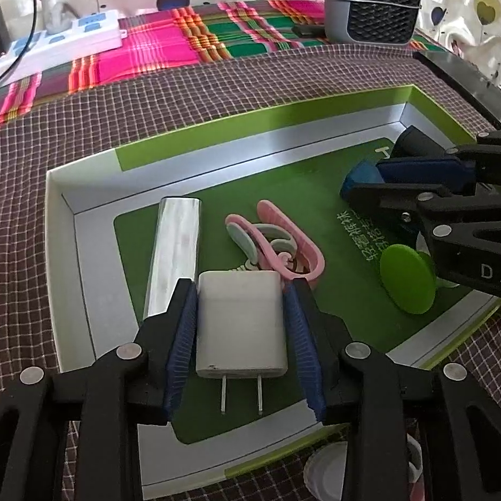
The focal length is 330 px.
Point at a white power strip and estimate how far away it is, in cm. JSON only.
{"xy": [26, 60], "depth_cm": 26.9}
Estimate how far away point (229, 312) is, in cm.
11.4
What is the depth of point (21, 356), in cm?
11.4
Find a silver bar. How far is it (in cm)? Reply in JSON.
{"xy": [175, 247], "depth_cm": 14.4}
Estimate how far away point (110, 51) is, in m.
0.303
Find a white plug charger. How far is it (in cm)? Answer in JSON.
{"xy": [240, 327], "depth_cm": 11.1}
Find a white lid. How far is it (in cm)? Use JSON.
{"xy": [326, 475], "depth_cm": 8.1}
